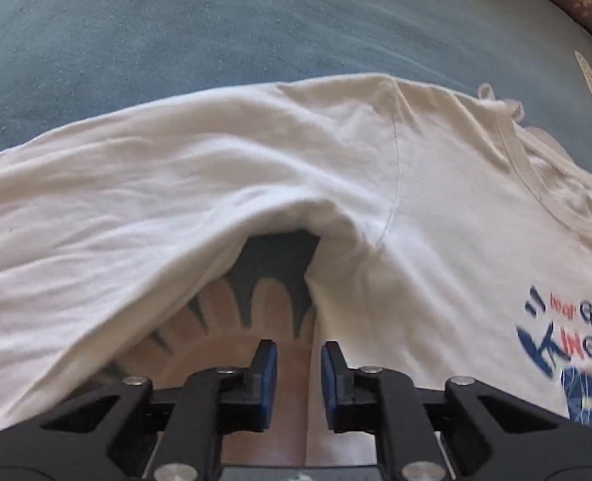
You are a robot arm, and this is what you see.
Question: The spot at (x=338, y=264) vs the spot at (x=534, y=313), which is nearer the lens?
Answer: spot at (x=338, y=264)

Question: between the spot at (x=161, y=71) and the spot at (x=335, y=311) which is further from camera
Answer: spot at (x=161, y=71)

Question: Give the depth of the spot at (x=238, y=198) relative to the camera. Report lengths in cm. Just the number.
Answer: 20.3

